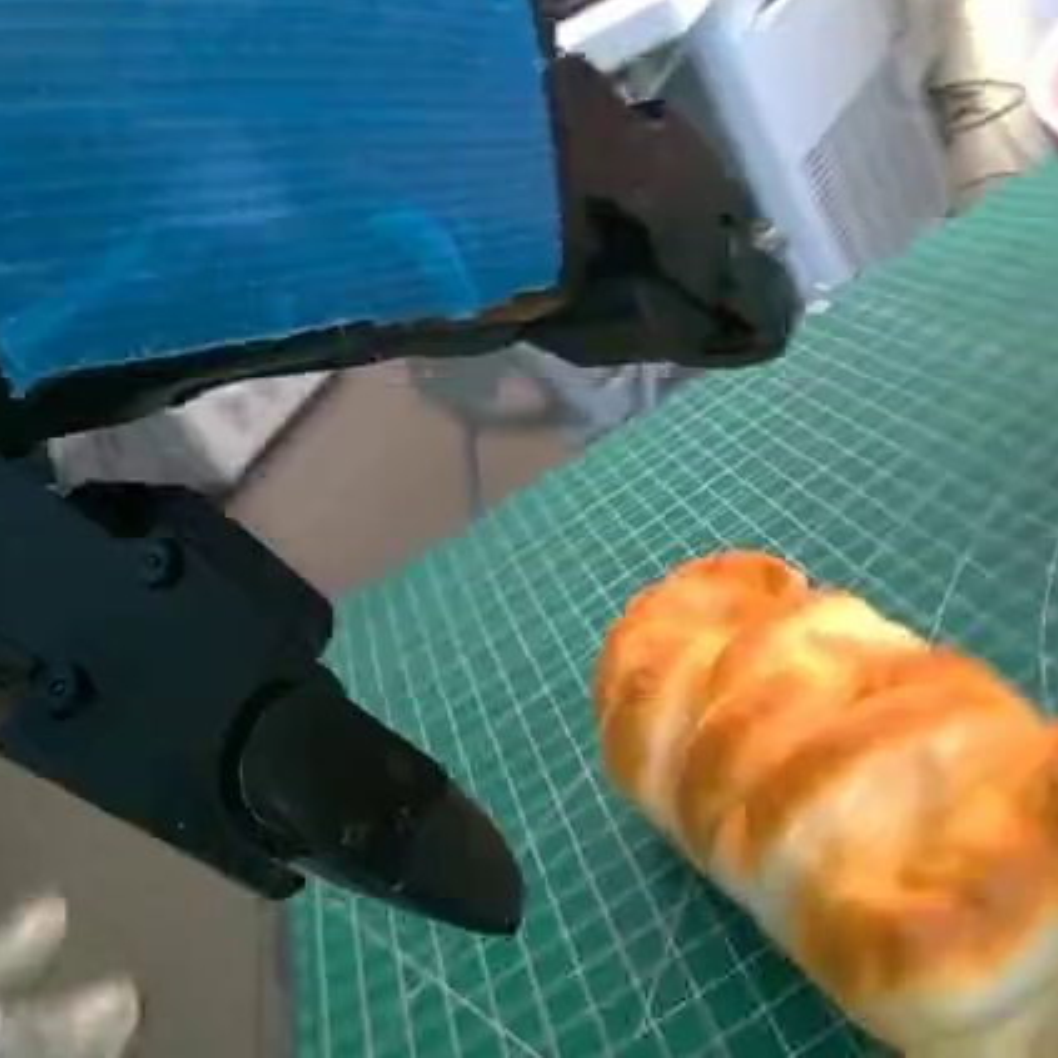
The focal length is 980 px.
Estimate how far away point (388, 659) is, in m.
0.339
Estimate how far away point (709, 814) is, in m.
0.168
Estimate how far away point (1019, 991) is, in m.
0.133
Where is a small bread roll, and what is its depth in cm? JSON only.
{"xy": [954, 856], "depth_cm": 13.9}
